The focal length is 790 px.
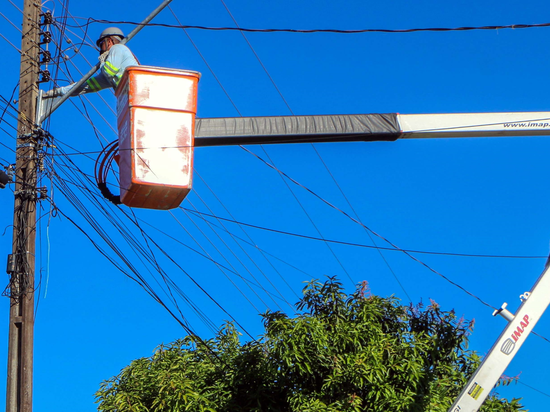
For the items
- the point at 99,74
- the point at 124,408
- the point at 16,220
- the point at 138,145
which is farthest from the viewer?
the point at 124,408

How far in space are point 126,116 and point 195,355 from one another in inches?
253

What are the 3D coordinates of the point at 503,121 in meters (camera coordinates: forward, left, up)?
(9.75, -2.82, 1.04)

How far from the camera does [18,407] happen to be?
9284 millimetres

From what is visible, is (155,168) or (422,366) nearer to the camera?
(155,168)

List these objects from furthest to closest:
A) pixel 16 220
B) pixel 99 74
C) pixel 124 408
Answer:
1. pixel 124 408
2. pixel 16 220
3. pixel 99 74

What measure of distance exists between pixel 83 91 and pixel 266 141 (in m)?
2.41

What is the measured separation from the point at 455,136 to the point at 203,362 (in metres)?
5.40

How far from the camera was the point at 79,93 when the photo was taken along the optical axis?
919 centimetres

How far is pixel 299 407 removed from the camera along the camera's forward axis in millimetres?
10253

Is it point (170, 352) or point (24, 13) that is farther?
point (170, 352)

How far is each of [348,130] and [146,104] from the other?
7.16ft

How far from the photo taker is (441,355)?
11.5 meters

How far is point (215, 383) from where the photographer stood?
454 inches

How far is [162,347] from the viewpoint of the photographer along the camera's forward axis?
1313cm

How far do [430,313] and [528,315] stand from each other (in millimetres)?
1835

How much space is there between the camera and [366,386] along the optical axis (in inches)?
413

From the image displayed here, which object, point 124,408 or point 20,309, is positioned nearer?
point 20,309

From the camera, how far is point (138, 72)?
730 centimetres

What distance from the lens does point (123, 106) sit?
7485 mm

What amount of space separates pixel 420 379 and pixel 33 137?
5.93 meters

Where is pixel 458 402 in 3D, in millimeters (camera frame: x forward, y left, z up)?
(9737, -2255, -2414)

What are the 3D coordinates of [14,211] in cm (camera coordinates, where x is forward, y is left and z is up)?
(999, 326, -7)
